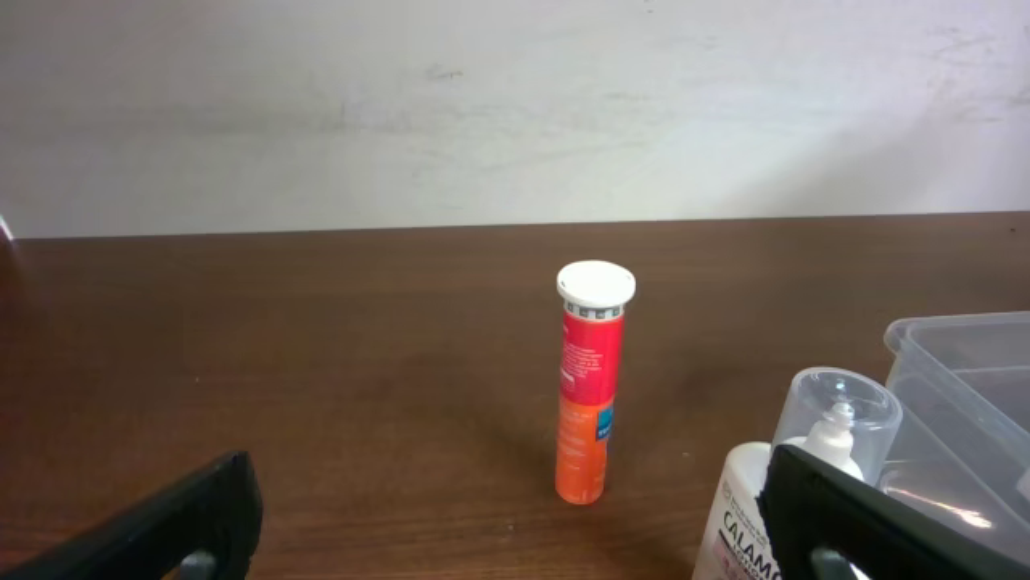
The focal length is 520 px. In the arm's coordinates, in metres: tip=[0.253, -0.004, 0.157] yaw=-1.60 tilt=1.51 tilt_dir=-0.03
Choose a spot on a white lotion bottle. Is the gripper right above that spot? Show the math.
White lotion bottle: at (831, 421)
Going straight down, the gripper lands: below the image
Gap right in the image ≈ 0.103 m
Gap up in the image ≈ 0.062 m
Image right, in the arm's axes = (cos(yaw), sin(yaw)) = (cos(-1.60), sin(-1.60)) = (-0.029, -1.000)
Image up, in the arm's axes = (-sin(yaw), cos(yaw)) = (1.000, -0.029)
Move = gap right · image right + gap up · image up = 0.103 · (-0.029, -1.000) + 0.062 · (1.000, -0.029) = (0.059, -0.105) m
New position = tip + move = (0.253, -0.004) + (0.059, -0.105) = (0.312, -0.109) m
Distance to move = √(0.059² + (-0.105)²) = 0.120 m
Lined up (within 0.02 m)? 0.120 ≥ 0.02, so no
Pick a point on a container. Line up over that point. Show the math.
Container: at (956, 466)
Going straight down, the gripper lands: below the image
Gap right in the image ≈ 0.203 m
Gap up in the image ≈ 0.103 m
Image right, in the arm's axes = (cos(yaw), sin(yaw)) = (cos(-1.60), sin(-1.60)) = (-0.029, -1.000)
Image up, in the arm's axes = (-sin(yaw), cos(yaw)) = (1.000, -0.029)
Move = gap right · image right + gap up · image up = 0.203 · (-0.029, -1.000) + 0.103 · (1.000, -0.029) = (0.097, -0.206) m
New position = tip + move = (0.253, -0.004) + (0.097, -0.206) = (0.350, -0.210) m
Distance to move = √(0.097² + (-0.206)²) = 0.228 m
Lined up before moving (within 0.02 m)? 0.228 ≥ 0.02, so no
